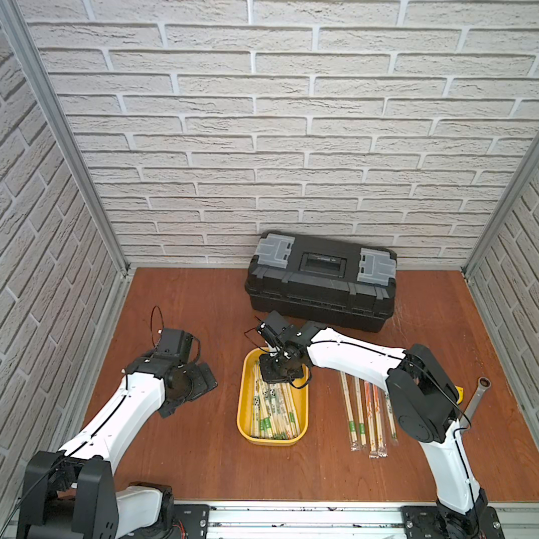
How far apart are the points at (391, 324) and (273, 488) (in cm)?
56.8
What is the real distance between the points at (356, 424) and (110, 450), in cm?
60.5
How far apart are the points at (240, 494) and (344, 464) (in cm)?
24.2
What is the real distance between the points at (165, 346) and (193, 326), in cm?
39.4
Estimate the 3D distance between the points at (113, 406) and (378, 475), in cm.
60.6
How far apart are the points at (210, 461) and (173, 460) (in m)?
0.083
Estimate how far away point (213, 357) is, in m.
1.020
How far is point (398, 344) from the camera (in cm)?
104.8
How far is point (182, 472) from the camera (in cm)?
82.7
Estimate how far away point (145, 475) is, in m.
0.820
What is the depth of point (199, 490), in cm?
80.5
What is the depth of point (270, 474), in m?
0.824
